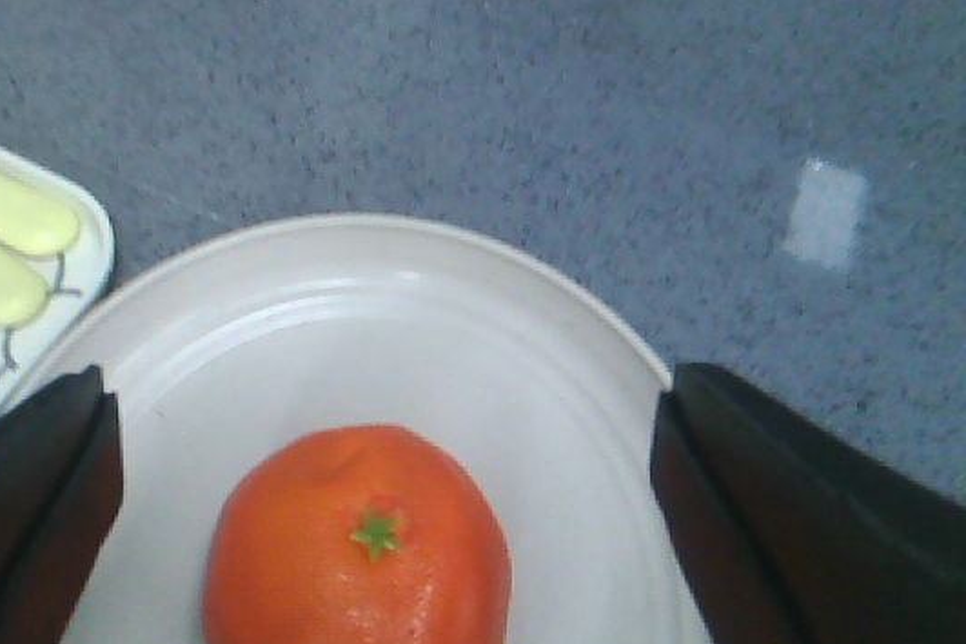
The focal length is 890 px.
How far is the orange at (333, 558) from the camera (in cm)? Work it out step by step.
Physical size ≈ 6.7 cm
Opposite edges: (209, 558), (509, 558)
Apparent size = 509 − 209 = 300 px
Distance = focal length × physical size / apparent size = 890 × 6.7 / 300 = 19.9 cm
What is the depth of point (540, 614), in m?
0.234
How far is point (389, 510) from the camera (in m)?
0.194
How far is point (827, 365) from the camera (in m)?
0.284
